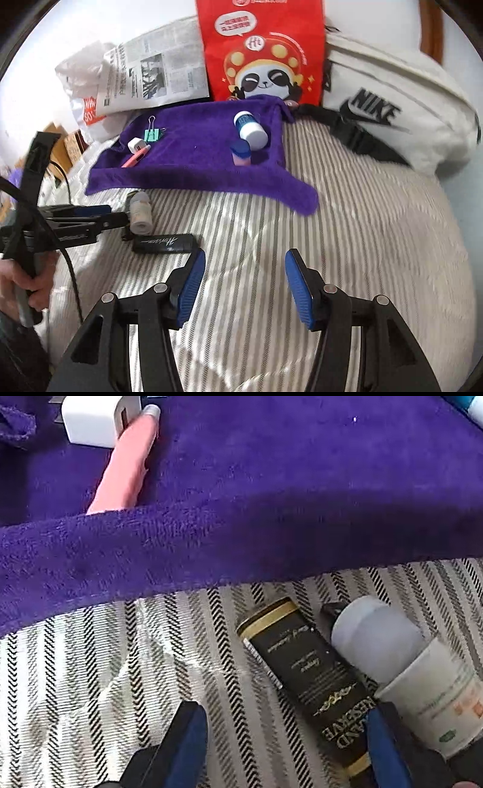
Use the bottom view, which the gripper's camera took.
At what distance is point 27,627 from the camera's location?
14.2 cm

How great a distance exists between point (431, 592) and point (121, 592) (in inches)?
4.71

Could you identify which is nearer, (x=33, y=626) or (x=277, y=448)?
(x=33, y=626)

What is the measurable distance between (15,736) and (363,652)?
119mm

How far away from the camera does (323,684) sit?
0.13 metres

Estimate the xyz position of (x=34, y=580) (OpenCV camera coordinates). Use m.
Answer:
(-0.070, -0.004, 0.129)

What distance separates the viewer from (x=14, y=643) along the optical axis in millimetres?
139

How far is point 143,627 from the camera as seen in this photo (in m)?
0.14

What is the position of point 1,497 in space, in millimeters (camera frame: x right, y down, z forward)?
(-104, -41, 155)

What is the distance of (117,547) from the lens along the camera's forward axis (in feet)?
0.42

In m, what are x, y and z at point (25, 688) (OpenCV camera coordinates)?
(-0.077, 0.033, 0.131)

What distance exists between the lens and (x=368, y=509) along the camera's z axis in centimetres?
13.0

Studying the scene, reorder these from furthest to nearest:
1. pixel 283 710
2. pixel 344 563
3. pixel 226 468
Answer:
pixel 226 468
pixel 344 563
pixel 283 710

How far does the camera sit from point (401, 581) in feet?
0.52

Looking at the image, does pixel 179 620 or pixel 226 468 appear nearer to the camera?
pixel 179 620

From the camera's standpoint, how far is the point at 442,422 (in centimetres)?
21.1

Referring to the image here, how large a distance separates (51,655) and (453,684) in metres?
0.14

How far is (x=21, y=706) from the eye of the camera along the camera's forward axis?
0.13 metres

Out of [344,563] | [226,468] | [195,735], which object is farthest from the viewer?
[226,468]

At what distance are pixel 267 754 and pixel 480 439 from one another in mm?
211

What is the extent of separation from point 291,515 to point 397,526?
0.04 meters

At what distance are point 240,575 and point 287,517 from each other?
0.03 m

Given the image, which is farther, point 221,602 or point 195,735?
point 221,602
